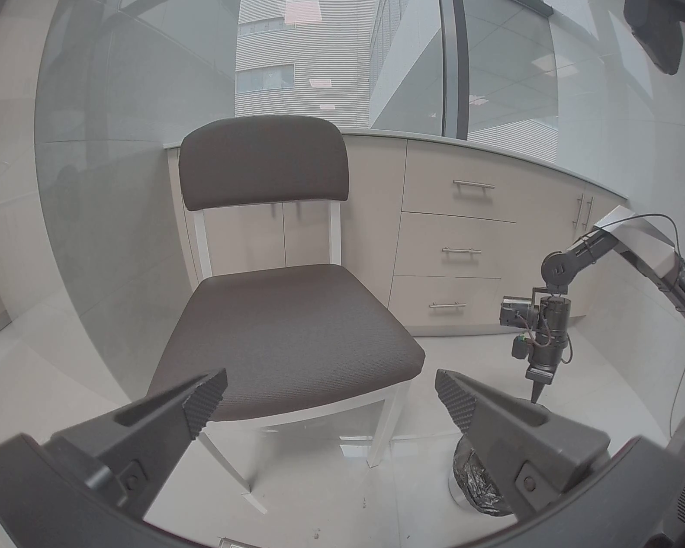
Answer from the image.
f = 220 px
(1) What is the range offset of the spot at pixel 272,258 behind the spot at pixel 283,288? Roughly is fine.
Solution: 318mm
(2) Work out whether the spot at pixel 529,294 or the spot at pixel 183,231 is the more distant one.
Solution: the spot at pixel 529,294
(3) How far does the spot at pixel 135,332 lie from the point of view of this shot? Roughly is fine.
Solution: 500mm
(4) How far back from the lens is the spot at pixel 297,215? Roughly is fine.
Solution: 691mm
(5) What distance separates the spot at pixel 183,231 from the spot at pixel 529,294? Roughly is fine.
Solution: 1445mm
